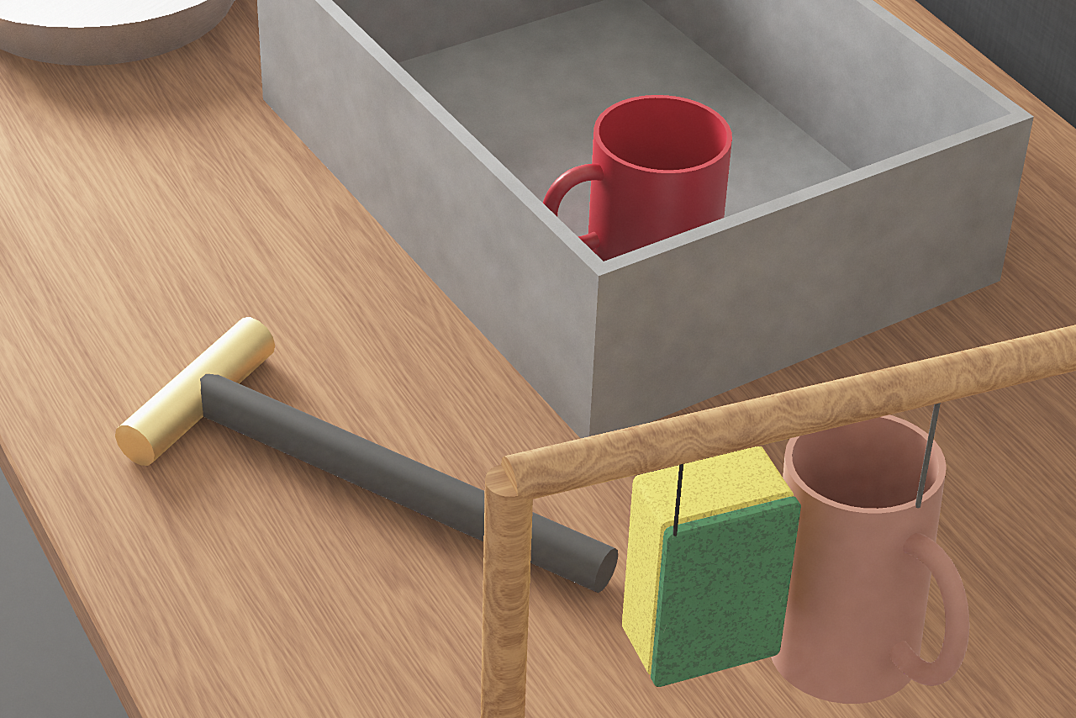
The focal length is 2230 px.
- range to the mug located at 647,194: 129 centimeters.
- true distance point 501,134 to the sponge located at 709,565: 62 centimeters.
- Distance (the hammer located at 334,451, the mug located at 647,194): 25 centimeters.
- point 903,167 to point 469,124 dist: 34 centimeters.
